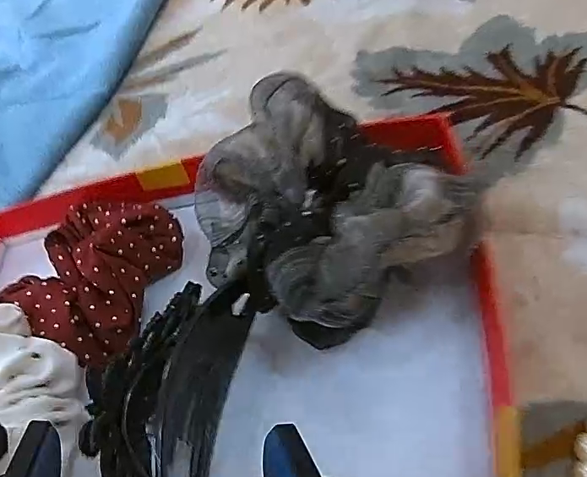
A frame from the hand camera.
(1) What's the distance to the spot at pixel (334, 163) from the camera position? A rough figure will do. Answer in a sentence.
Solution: The scene depth at the spot at pixel (334, 163) is 0.19 metres.
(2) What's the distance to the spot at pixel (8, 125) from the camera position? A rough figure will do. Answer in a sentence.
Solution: The scene depth at the spot at pixel (8, 125) is 0.36 metres.
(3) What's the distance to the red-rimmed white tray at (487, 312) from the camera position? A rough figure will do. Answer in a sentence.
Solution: The scene depth at the red-rimmed white tray at (487, 312) is 0.17 metres.
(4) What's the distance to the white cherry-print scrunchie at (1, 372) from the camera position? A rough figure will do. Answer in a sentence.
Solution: The scene depth at the white cherry-print scrunchie at (1, 372) is 0.17 metres.
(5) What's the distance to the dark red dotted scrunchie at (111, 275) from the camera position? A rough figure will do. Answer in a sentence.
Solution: The scene depth at the dark red dotted scrunchie at (111, 275) is 0.21 metres.
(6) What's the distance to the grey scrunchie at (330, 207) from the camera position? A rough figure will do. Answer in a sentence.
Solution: The scene depth at the grey scrunchie at (330, 207) is 0.18 metres.
